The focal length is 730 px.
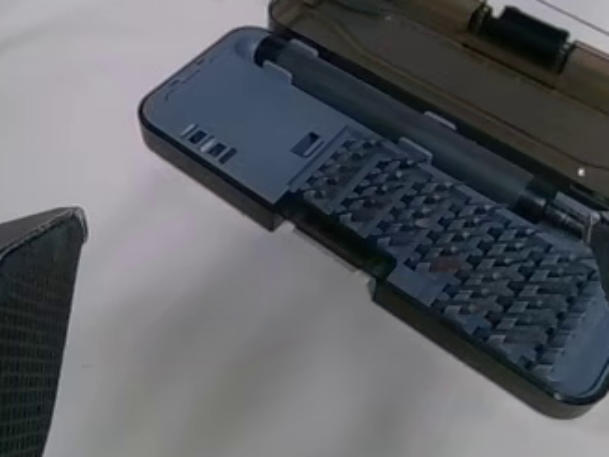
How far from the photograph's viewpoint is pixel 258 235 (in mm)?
285

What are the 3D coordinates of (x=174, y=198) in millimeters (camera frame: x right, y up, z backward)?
(-53, 12, -291)

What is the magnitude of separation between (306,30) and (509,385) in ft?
0.60

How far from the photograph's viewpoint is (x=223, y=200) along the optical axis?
11.52 inches

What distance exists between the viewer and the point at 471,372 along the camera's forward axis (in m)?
0.26

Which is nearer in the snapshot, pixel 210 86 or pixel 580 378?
pixel 580 378

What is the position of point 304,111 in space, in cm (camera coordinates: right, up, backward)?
(-0.1, 5.0, -31.2)

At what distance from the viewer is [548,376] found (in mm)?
250

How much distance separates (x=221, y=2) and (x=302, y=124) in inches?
3.92

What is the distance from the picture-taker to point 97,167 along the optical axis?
0.972 feet

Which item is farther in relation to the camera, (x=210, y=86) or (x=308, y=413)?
(x=210, y=86)

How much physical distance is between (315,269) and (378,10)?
0.15 meters

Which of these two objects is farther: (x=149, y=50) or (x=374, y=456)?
(x=149, y=50)

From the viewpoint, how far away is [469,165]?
0.962ft

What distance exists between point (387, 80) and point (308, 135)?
0.166ft

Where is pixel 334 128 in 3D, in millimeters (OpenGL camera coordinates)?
(12, 42, -308)

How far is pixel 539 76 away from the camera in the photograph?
336 mm

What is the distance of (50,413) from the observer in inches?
3.44

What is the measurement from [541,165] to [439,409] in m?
0.11

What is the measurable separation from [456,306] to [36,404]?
0.647ft

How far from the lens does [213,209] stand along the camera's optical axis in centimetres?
29.0
